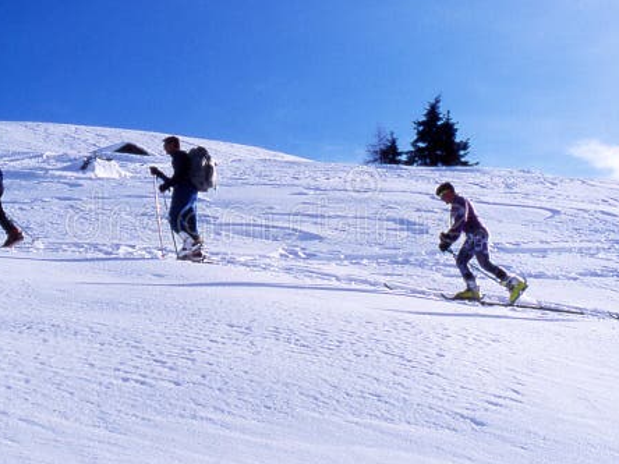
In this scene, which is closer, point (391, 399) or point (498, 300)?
point (391, 399)

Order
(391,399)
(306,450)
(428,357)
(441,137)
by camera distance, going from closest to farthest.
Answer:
(306,450)
(391,399)
(428,357)
(441,137)

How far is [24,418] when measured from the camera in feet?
8.68

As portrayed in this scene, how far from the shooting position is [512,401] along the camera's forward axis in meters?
3.40

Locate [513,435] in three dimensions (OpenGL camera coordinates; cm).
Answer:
(88, -88, -300)

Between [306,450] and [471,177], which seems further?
[471,177]

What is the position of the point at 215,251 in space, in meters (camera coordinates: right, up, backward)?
(-1.46, -0.30, -10.37)

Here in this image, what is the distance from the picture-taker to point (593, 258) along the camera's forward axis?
1229 cm

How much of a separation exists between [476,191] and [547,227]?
190 inches

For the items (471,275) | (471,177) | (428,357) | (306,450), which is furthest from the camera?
(471,177)

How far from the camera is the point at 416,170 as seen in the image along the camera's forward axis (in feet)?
81.2

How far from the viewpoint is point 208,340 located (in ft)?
12.9

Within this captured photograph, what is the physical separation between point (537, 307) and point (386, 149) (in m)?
42.3

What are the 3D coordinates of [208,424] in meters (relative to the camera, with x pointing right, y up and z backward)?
(-0.42, -0.80, -2.80)

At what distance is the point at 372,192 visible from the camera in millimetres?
17750

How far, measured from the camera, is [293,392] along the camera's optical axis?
128 inches

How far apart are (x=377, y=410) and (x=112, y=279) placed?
11.9 feet

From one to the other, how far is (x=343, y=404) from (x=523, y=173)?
22.7 m

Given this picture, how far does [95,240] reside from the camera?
1047 cm

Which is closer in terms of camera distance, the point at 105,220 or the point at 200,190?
the point at 200,190

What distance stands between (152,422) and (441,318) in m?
3.15

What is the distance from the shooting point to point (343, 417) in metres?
3.02

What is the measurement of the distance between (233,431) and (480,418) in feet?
3.79
